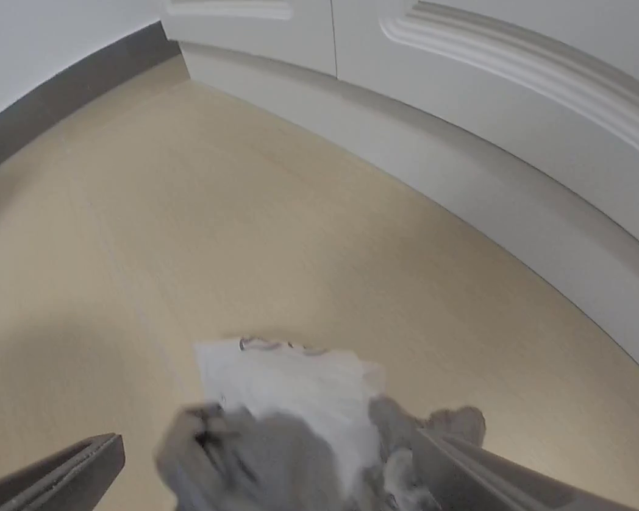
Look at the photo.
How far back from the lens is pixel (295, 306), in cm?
23.2 cm
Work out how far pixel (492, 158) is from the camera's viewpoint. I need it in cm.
20.4 cm
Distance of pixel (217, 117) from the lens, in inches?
16.6 in
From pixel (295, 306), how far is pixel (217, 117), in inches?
12.9 in
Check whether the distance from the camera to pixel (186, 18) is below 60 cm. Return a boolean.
True
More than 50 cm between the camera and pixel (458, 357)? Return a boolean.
False
